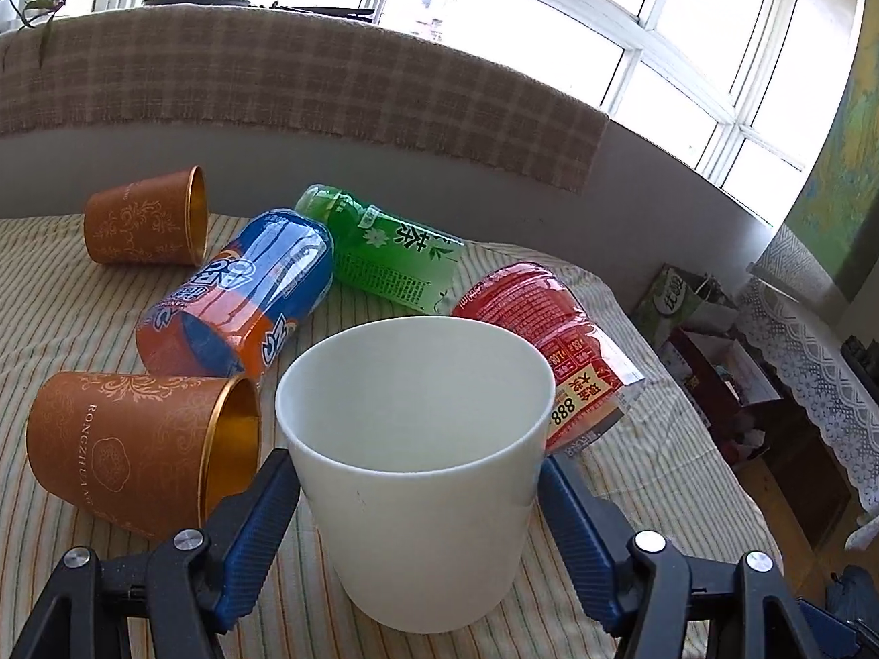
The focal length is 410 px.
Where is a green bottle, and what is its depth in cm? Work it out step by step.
Position in the image: (400, 261)
Edge pixels: (357, 287), (388, 214)
Span in pixels = sqrt((388 - 357)^2 + (287 - 214)^2) = 79 px
Physical span: about 5.3 cm
Depth = focal length * physical span / span in pixels = 410 * 5.3 / 79 = 27.5 cm
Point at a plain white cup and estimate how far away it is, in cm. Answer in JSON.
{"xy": [415, 425], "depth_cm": 14.7}
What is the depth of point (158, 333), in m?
0.148
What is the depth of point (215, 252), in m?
0.277
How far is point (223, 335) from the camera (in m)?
0.146
